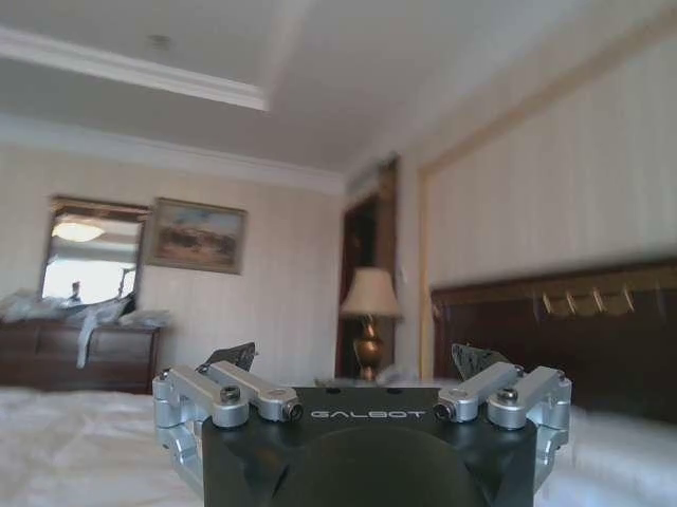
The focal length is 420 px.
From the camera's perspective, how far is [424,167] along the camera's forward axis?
9.024 feet

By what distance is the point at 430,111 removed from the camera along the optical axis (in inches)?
109.07

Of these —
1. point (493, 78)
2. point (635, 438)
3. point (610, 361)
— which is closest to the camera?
point (635, 438)

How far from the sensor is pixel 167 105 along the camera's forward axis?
3.069 meters

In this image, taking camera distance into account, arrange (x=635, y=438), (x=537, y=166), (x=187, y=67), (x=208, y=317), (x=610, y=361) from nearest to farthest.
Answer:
(x=635, y=438) → (x=610, y=361) → (x=537, y=166) → (x=187, y=67) → (x=208, y=317)

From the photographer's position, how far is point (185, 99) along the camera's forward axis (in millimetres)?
2992

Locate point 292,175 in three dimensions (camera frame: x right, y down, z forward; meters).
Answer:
(-0.410, -0.809, 4.139)

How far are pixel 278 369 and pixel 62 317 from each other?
1.779 m

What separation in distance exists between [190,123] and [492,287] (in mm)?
2659

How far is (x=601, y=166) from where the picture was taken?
154.0cm

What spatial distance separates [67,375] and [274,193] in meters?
2.269

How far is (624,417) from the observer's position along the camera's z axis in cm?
131.3

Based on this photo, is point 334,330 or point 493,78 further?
point 334,330

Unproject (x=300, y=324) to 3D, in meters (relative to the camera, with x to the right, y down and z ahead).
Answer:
(-0.310, 0.647, 3.941)

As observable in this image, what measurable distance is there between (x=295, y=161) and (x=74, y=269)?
2.128 m

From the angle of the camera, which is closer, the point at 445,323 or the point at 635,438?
the point at 635,438

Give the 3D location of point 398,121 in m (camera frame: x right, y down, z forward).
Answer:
(0.486, -1.015, 3.108)

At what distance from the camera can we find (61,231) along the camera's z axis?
3.341 metres

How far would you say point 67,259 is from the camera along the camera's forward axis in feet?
10.922

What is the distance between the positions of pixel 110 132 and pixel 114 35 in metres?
1.215

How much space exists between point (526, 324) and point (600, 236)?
0.458 meters

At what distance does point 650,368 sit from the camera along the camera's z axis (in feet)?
4.128
